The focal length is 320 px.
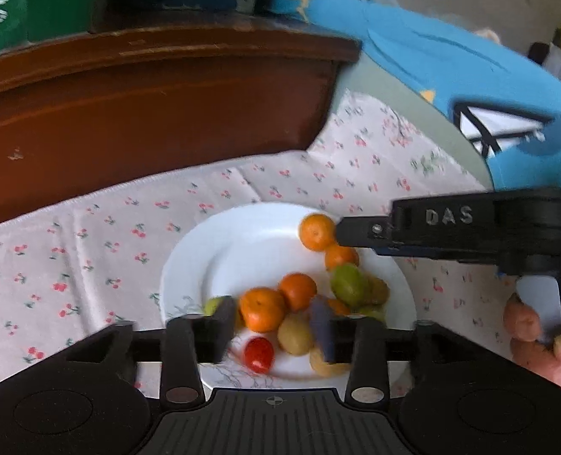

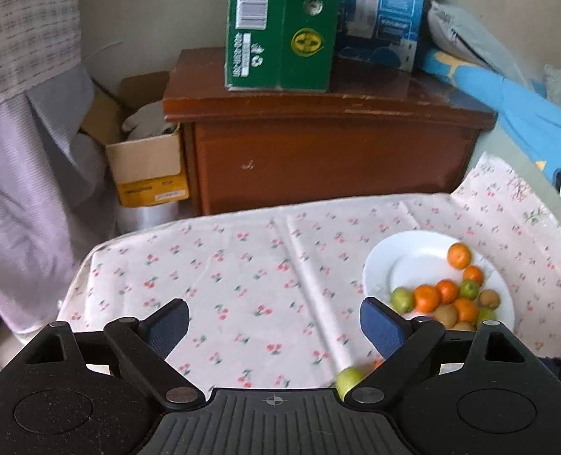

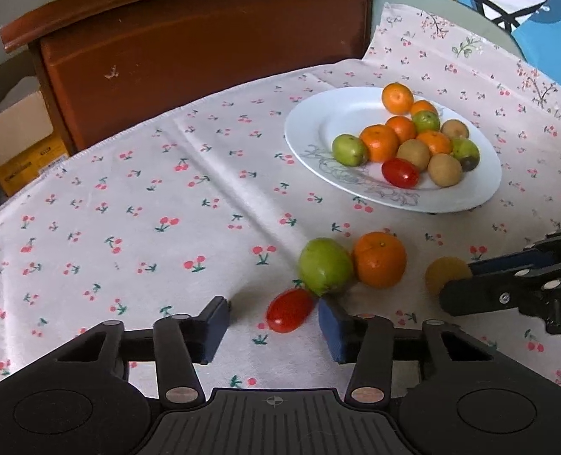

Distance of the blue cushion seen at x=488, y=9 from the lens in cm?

roughly 25.7 cm

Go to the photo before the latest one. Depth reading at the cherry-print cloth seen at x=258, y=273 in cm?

roughly 35.8 cm

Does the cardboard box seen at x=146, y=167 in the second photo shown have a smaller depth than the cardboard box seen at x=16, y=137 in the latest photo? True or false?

false

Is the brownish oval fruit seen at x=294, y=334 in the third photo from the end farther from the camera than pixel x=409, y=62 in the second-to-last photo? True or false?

false

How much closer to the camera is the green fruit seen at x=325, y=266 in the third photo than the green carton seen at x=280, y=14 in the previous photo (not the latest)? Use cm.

11.0 cm

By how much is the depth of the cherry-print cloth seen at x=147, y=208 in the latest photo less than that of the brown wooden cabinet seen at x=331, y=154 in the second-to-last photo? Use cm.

18.2 cm

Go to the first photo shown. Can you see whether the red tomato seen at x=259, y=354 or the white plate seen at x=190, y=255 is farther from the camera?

the white plate

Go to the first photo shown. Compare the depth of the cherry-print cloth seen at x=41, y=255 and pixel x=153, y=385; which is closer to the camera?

pixel x=153, y=385

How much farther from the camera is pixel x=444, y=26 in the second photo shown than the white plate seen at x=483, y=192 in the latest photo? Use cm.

20.7 cm

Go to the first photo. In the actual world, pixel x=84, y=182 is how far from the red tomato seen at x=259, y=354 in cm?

roughly 24.7 cm

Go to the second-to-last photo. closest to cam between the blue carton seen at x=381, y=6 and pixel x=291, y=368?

pixel x=291, y=368

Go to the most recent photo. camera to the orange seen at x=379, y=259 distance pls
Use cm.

roughly 16.6 cm

